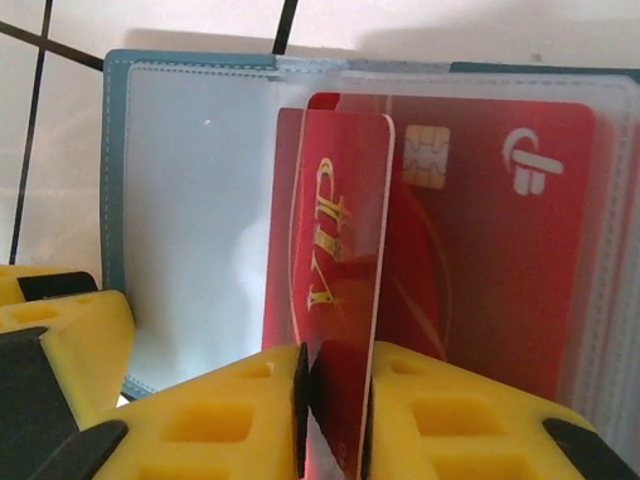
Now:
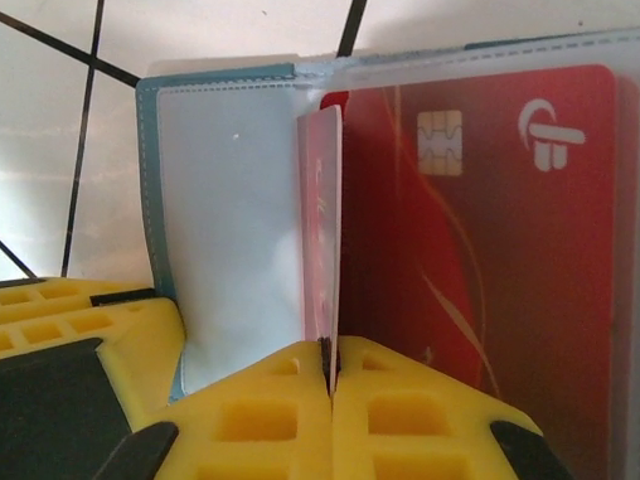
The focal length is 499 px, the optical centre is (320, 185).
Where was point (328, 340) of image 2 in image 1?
on the gripper
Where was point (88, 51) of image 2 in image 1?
[39, 32]
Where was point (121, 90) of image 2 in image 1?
[71, 71]
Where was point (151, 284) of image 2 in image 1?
[101, 263]
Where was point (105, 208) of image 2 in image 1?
[52, 191]
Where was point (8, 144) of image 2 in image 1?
out of view
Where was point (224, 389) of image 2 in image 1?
on the gripper
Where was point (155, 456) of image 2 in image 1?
on the gripper
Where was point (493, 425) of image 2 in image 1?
on the gripper
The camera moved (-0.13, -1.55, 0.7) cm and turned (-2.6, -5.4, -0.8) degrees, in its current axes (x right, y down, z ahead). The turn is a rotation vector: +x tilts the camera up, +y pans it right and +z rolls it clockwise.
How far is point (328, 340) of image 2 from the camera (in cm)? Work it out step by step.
Match in image 1: it moves with the camera, so can't triangulate
Depth ≈ 8.4 cm
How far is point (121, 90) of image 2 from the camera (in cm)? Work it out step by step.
Match in image 1: (71, 71)
Lens distortion: small
Corrected for the turn = (71, 71) rotated by (2.6, 5.4, 0.8) degrees = (127, 49)
Disparity in y = 49 - 90 = -41 px
Pixels from centre = 49 - 185 = -136 px
Depth = (focal length × move down - pixels from centre × move ahead) / disparity = (499 × (-1.55) - (-136) × 0.7) / (-41) = (-773.45 - (-95.2)) / (-41) = -678.25 / (-41) = 16.5 cm
